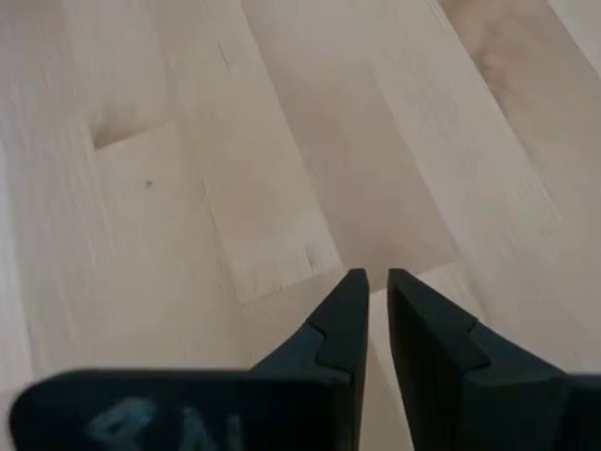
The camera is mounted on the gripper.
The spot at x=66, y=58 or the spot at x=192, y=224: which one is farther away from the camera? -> the spot at x=66, y=58
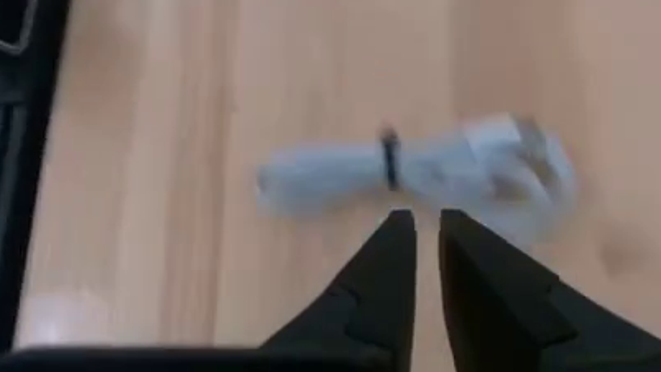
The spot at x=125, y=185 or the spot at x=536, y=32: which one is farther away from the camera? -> the spot at x=125, y=185
